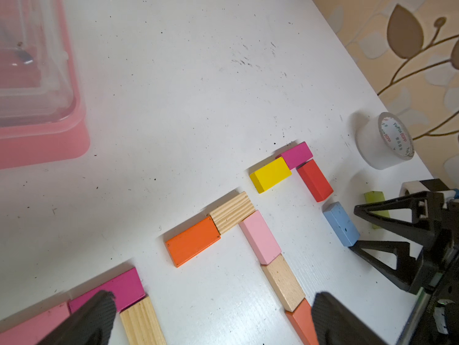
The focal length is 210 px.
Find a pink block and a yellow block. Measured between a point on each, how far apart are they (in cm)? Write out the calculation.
Pink block: at (257, 233), depth ≈ 26.5 cm
Yellow block: at (274, 171), depth ≈ 30.3 cm
Difference in the image plane ≈ 8.3 cm
Depth difference = 30.3 - 26.5 = 3.8 cm
Distance = √(difference in the image plane² + depth difference²) = √(8.3² + 3.8²) = 9.1 cm
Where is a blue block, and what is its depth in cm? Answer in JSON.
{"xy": [344, 228], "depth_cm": 32.1}
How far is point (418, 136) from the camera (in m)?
0.51
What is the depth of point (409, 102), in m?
0.50
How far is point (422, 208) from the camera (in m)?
0.26
